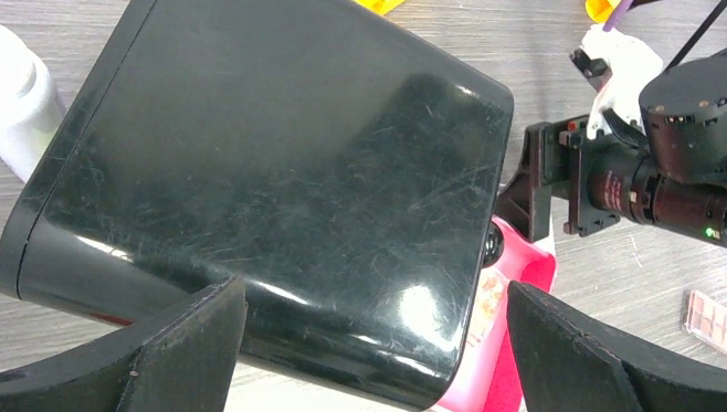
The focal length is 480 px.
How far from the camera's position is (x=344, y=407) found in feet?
1.22

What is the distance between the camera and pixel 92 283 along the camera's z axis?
0.17 metres

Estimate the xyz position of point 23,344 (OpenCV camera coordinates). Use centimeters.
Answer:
(-21.9, 8.9, 31.0)

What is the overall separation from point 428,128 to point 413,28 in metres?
0.29

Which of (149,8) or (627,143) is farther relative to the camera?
(627,143)

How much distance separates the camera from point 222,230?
0.19 m

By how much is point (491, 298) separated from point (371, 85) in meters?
0.26

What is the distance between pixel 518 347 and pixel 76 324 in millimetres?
308

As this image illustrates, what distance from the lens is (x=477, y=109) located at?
0.26 meters

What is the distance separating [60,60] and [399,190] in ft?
0.97

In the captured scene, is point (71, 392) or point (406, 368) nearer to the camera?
point (71, 392)

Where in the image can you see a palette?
(726,325)

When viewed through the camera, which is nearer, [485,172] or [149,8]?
[149,8]

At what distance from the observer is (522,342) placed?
0.13m

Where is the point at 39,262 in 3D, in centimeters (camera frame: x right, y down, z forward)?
(-11.0, 1.9, 16.4)

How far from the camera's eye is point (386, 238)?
215mm

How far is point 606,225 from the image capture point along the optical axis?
399 millimetres

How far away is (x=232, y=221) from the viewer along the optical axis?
192 mm
